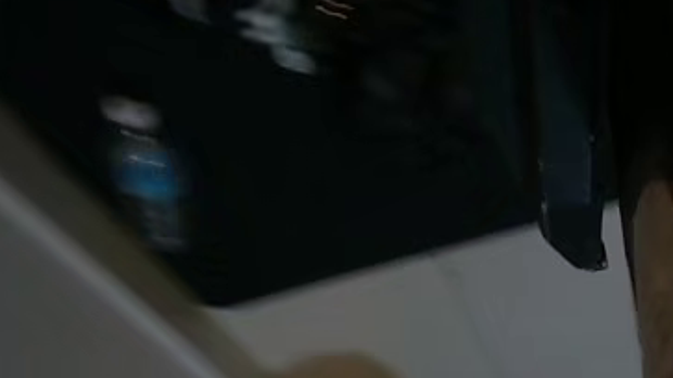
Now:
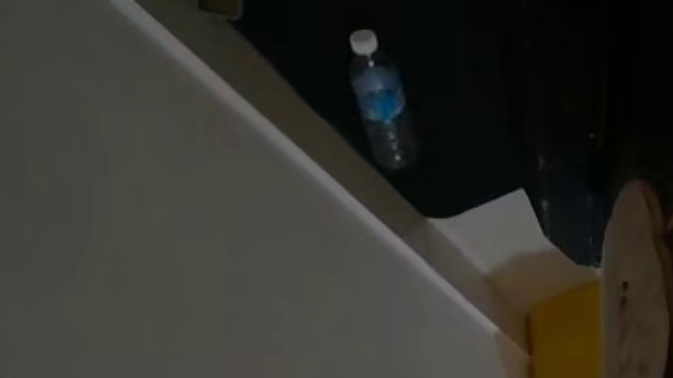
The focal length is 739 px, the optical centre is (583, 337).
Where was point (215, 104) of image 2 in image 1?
out of view
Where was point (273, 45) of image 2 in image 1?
[24, 101]
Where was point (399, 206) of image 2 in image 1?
[173, 292]
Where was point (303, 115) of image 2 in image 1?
[56, 181]
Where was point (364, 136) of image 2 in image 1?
[134, 212]
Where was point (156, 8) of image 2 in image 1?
out of view
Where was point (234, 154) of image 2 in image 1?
out of view
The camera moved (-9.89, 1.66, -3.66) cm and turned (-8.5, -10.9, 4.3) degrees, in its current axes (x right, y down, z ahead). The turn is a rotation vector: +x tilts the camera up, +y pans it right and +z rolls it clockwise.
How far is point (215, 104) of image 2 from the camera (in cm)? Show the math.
Same point in image 1: out of view, so can't triangulate
Estimated depth ≈ 83.2 cm
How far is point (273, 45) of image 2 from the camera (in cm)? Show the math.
Same point in image 1: (24, 101)
Lens distortion: too large to triangulate
Estimated depth ≈ 90.6 cm
